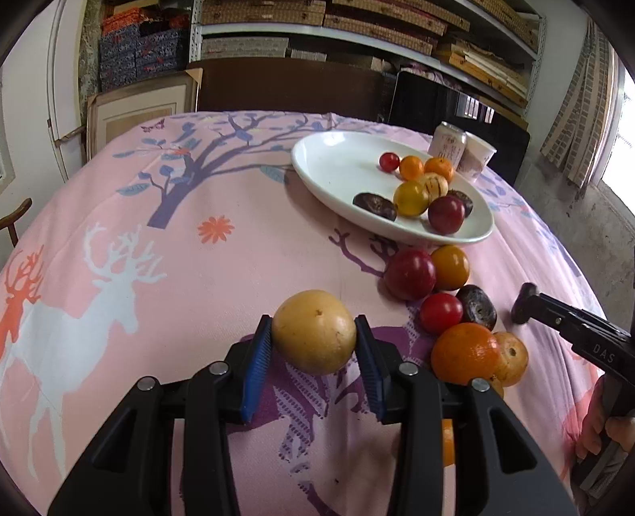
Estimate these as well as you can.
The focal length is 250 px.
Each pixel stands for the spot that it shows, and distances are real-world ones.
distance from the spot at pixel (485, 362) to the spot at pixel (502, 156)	152.5 cm
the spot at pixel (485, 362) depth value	11.0 cm
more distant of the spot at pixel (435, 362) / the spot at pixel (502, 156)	the spot at pixel (502, 156)
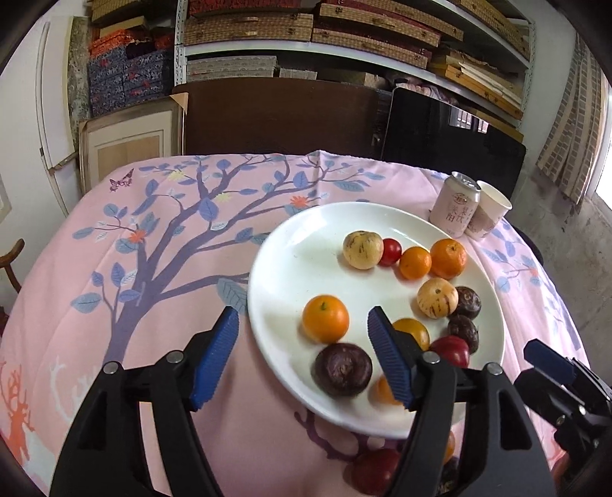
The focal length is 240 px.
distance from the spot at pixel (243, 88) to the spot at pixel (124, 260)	88.1 cm
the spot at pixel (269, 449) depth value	11.7 cm
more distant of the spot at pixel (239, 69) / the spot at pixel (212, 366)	the spot at pixel (239, 69)
